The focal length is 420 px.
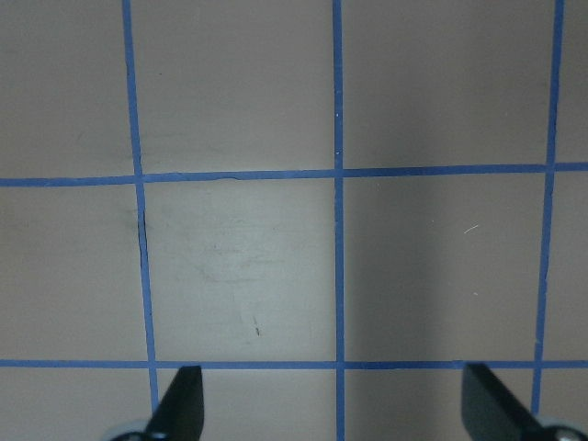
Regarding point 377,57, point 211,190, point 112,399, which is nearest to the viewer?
point 377,57

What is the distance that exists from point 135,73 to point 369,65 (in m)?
0.272

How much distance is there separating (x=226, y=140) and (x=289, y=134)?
2.96 inches

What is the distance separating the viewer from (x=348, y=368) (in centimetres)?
53.2

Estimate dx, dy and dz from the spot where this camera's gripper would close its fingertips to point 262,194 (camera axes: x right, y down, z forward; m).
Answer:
(-0.055, -0.089, 0.347)

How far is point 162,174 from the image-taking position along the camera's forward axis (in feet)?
1.677

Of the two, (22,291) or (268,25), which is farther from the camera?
(22,291)

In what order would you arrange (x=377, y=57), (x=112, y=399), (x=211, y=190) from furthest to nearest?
(x=112, y=399)
(x=211, y=190)
(x=377, y=57)

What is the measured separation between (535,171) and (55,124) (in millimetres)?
567

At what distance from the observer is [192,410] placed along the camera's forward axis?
0.430 feet

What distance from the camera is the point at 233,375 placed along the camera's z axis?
0.542 metres

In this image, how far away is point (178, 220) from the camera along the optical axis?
0.518 meters

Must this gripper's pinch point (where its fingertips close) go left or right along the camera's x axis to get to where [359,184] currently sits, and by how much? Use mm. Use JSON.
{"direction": "right", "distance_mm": 61}

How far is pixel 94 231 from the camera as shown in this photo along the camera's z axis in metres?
0.526

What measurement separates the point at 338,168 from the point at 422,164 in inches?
3.80

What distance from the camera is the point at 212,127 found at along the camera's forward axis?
0.500 metres

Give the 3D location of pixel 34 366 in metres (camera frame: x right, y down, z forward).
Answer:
(-0.346, 0.192, 0.556)

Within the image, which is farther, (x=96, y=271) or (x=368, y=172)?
(x=96, y=271)

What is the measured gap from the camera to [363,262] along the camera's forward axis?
51.2cm

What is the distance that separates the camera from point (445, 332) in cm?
51.9

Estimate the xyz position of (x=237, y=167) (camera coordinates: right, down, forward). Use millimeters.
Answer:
(-72, -62, 505)

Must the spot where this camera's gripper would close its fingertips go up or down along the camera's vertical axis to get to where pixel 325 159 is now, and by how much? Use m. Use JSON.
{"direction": "up", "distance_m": 0.129}

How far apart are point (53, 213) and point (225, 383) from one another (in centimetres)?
30.3

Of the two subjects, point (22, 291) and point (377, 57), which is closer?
point (377, 57)

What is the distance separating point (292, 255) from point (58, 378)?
352mm

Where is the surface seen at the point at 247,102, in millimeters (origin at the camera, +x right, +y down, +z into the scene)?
(-59, -136, 494)

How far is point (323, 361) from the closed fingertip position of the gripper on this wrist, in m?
0.391
